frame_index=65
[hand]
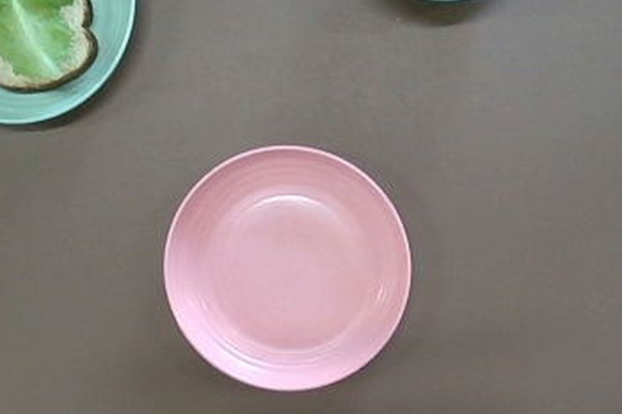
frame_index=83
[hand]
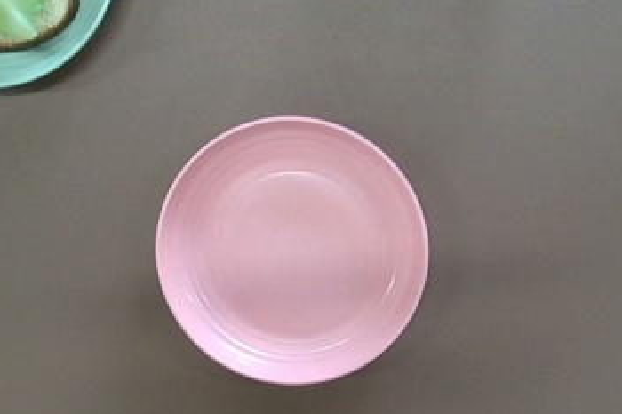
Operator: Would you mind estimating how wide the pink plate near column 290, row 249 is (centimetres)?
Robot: About 19.8 cm across.
